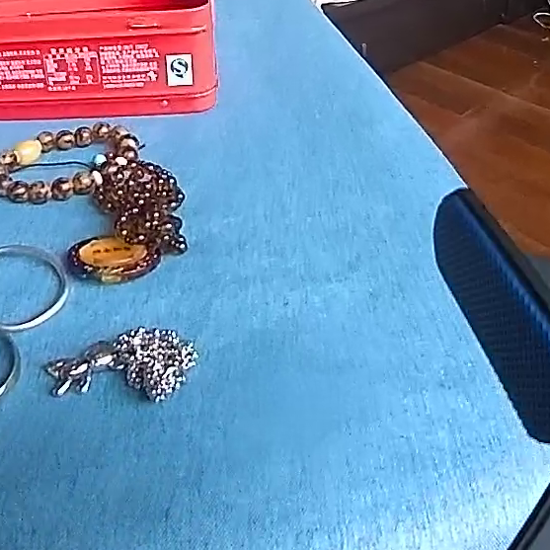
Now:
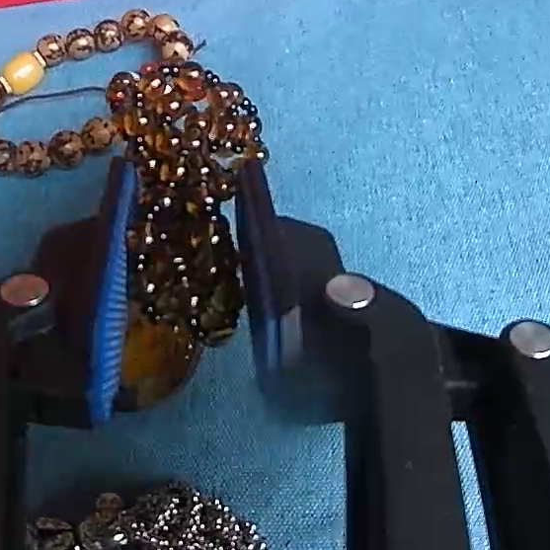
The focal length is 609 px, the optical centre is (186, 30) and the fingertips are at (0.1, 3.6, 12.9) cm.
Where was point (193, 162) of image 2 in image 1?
[146, 191]
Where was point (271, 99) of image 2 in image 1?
[185, 171]
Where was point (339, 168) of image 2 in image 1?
[226, 200]
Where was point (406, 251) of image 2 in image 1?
[264, 233]
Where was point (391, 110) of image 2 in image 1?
[258, 174]
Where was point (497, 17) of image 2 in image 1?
[324, 132]
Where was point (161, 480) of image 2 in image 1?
[131, 335]
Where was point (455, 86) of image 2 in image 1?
[295, 164]
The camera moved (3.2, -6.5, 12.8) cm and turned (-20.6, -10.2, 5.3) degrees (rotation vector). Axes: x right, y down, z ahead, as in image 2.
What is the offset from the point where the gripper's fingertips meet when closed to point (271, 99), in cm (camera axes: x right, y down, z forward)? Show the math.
Same point in image 1: (185, 171)
Lens distortion: small
Corrected for the turn = (185, 171) rotated by (20.6, 10.2, -5.3) degrees = (298, -56)
Disparity in y = -56 - 99 = -155 px
Pixels from centre = -56 - 30 = -86 px
Depth = (focal length · move down - pixels from centre · move ahead) / disparity = (609 · (-6.5) - (-86) · 12.8) / (-155) = (-3958.5 - (-1100.8)) / (-155) = -2857.7 / (-155) = 18.4 cm
Right of the camera = (x - centre x) · depth / focal length = (271 - 186) · 18.4 / 609 = 2.6 cm
Down from the camera = (y - centre y) · depth / focal length = (99 - 30) · 18.4 / 609 = 2.1 cm
From the fingertips = (right, down, depth) - fingertips = (2.6, 2.1, 18.4) - (0.1, 3.6, 12.9) = (2.5, -1.5, 5.5) cm
Between the fingers? no
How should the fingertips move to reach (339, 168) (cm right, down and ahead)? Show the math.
Same point in image 1: (226, 200)
Lens distortion: small
Corrected for the turn = (226, 200) rotated by (20.6, 10.2, -5.3) degrees = (341, -31)
Disparity in y = -31 - 168 = -199 px
Pixels from centre = -31 - 30 = -61 px
Depth = (focal length · move down - pixels from centre · move ahead) / disparity = (609 · (-6.5) - (-61) · 12.8) / (-199) = (-3958.5 - (-780.8)) / (-199) = -3177.7 / (-199) = 16.0 cm
Right of the camera ≈ 4.2 cm
Down from the camera ≈ 3.8 cm
From the fingertips = (right, down, depth) - fingertips = (4.2, 3.8, 16.0) - (0.1, 3.6, 12.9) = (4.1, 0.2, 3.1) cm
Between the fingers? no
